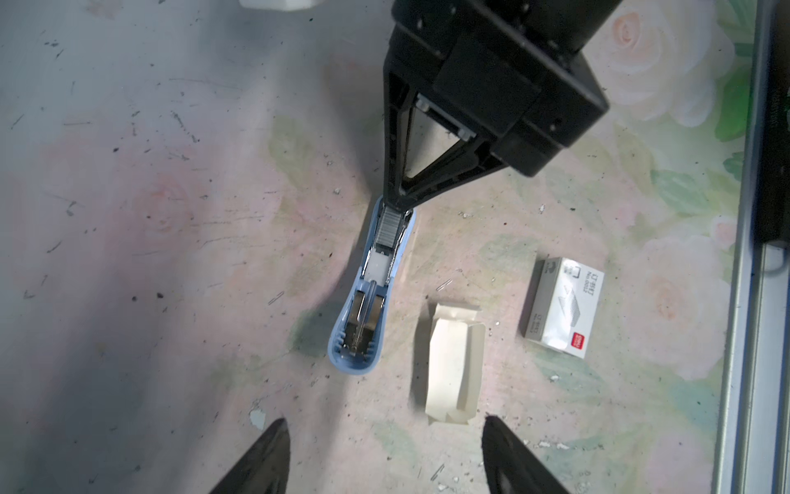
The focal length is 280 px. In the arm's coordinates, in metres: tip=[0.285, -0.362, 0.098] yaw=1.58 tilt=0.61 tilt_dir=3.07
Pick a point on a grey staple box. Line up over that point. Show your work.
Grey staple box: at (562, 306)
Where the gripper would land: (374, 373)
Gap right in the image: about 0.118 m
Gap up in the image: about 0.040 m
Image right, in the arm's axes = (cos(yaw), sin(yaw)) = (cos(1.58), sin(1.58)) = (-0.009, 1.000)
Image up, in the arm's axes = (-sin(yaw), cos(yaw)) = (-1.000, -0.009)
Move = gap right * image right + gap up * image up = 0.118 * (-0.009, 1.000) + 0.040 * (-1.000, -0.009) = (-0.041, 0.118) m
New position = tip + move = (0.285, -0.362) + (-0.041, 0.118) = (0.244, -0.244) m
Distance to move = sqrt((-0.041)^2 + 0.118^2) = 0.125 m
Lined up before moving (within 0.02 m)? 0.125 >= 0.02, so no
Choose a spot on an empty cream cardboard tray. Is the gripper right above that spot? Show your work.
Empty cream cardboard tray: at (455, 363)
Where the gripper would land: (374, 373)
Gap right in the image: about 0.053 m
Gap up in the image: about 0.006 m
Image right, in the arm's axes = (cos(yaw), sin(yaw)) = (cos(1.58), sin(1.58)) = (-0.009, 1.000)
Image up, in the arm's axes = (-sin(yaw), cos(yaw)) = (-1.000, -0.009)
Move = gap right * image right + gap up * image up = 0.053 * (-0.009, 1.000) + 0.006 * (-1.000, -0.009) = (-0.006, 0.053) m
New position = tip + move = (0.285, -0.362) + (-0.006, 0.053) = (0.279, -0.309) m
Distance to move = sqrt((-0.006)^2 + 0.053^2) = 0.053 m
Lined up (within 0.02 m)? 0.053 >= 0.02, so no
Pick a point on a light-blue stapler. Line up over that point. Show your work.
Light-blue stapler: at (366, 294)
Where the gripper would land: (374, 373)
Gap right in the image: about -0.006 m
Gap up in the image: about 0.047 m
Image right, in the arm's axes = (cos(yaw), sin(yaw)) = (cos(1.58), sin(1.58)) = (-0.009, 1.000)
Image up, in the arm's axes = (-sin(yaw), cos(yaw)) = (-1.000, -0.009)
Move = gap right * image right + gap up * image up = -0.006 * (-0.009, 1.000) + 0.047 * (-1.000, -0.009) = (-0.047, -0.006) m
New position = tip + move = (0.285, -0.362) + (-0.047, -0.006) = (0.238, -0.368) m
Distance to move = sqrt((-0.047)^2 + (-0.006)^2) = 0.047 m
Lined up before moving (within 0.02 m)? 0.047 >= 0.02, so no
